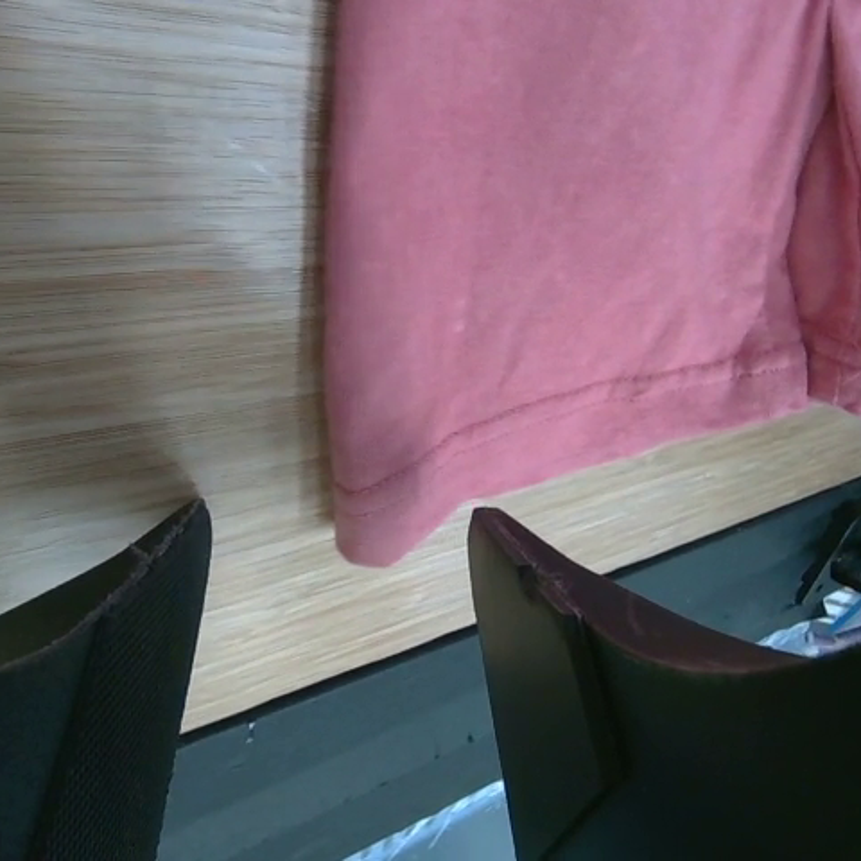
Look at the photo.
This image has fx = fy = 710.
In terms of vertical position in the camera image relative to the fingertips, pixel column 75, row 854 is further down.
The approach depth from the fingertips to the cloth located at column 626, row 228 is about 57mm.
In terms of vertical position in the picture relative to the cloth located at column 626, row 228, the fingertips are further down.
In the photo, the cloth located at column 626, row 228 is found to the right of the gripper.
